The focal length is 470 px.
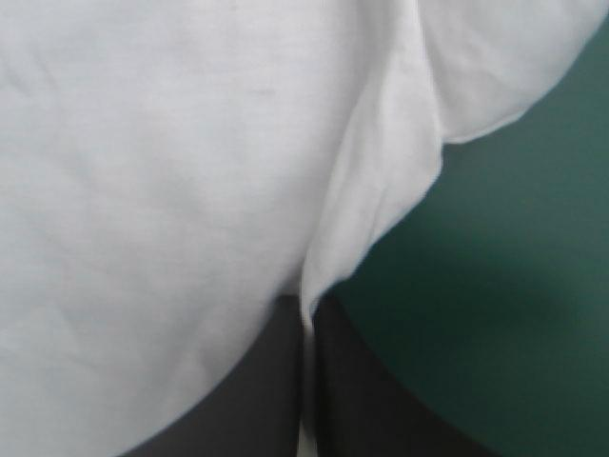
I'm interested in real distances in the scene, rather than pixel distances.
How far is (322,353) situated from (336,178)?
0.127 ft

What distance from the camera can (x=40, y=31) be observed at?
0.366ft

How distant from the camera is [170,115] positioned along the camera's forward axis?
0.365 ft

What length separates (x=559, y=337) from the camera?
109 millimetres

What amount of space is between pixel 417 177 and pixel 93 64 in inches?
3.14

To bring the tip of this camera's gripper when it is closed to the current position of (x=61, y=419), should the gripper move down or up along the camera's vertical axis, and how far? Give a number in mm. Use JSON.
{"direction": "down", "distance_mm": 28}

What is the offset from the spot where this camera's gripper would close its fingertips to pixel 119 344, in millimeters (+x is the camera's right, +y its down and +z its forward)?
(-50, 5, 4)

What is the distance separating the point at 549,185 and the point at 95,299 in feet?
0.374

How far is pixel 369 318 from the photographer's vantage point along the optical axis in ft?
0.382

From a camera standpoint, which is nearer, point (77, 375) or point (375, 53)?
point (375, 53)

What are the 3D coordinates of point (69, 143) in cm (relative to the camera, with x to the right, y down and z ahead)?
(-5.7, -1.6, 11.6)

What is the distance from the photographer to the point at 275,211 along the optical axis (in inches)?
4.44

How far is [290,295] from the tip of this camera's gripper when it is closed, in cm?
1.2

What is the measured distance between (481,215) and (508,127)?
2.0 cm

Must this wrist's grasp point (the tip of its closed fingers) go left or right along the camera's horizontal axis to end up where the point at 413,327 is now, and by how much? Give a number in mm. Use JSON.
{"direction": "right", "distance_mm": 25}

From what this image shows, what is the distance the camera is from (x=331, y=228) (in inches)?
4.28

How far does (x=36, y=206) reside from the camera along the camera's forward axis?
4.77 inches

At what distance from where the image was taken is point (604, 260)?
0.104m

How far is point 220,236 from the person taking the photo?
0.381ft

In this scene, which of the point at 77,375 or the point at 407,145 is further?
the point at 77,375

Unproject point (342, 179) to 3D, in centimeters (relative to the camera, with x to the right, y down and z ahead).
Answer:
(0.9, -0.6, 10.7)

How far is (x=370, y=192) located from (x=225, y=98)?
0.130 ft

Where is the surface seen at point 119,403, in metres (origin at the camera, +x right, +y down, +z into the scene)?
(-0.051, 0.054, 0.131)
